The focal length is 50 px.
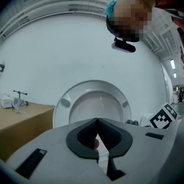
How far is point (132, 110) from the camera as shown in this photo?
0.51 meters

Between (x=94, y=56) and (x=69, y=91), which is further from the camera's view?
(x=94, y=56)

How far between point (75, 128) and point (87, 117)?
151mm

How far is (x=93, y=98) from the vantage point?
22.5cm

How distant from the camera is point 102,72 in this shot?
1.603ft

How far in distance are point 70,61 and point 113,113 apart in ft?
1.69

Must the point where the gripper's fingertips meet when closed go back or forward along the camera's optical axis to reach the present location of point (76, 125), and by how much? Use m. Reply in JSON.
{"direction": "back", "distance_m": 0.033}

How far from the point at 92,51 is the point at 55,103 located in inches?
24.06

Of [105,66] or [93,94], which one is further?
[105,66]

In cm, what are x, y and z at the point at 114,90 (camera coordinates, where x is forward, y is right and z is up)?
(24.8, 11.0, 0.8)

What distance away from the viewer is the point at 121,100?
24.1 centimetres

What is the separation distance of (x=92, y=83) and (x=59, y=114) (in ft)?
0.60

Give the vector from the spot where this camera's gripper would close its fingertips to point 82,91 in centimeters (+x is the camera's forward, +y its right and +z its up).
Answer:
(10.7, -5.2, 5.6)

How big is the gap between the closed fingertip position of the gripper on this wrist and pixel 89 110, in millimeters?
112

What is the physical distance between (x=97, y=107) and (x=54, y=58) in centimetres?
55.7

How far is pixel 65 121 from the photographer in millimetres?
179

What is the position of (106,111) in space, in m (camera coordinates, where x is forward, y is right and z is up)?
(0.226, 0.063, -0.087)

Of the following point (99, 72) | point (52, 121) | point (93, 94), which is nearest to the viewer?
point (93, 94)

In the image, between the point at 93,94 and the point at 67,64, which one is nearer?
the point at 93,94

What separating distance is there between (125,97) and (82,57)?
0.49 metres

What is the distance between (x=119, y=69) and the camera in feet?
1.75

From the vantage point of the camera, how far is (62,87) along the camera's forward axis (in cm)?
40.3

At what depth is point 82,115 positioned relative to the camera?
0.21 m

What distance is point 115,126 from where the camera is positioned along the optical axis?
0.228 ft

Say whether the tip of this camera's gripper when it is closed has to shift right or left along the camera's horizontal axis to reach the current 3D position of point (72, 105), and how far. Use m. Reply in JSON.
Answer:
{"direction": "left", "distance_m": 0.091}

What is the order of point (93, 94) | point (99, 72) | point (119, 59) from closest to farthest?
point (93, 94), point (99, 72), point (119, 59)

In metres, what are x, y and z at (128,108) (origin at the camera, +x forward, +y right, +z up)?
(0.236, 0.185, -0.088)
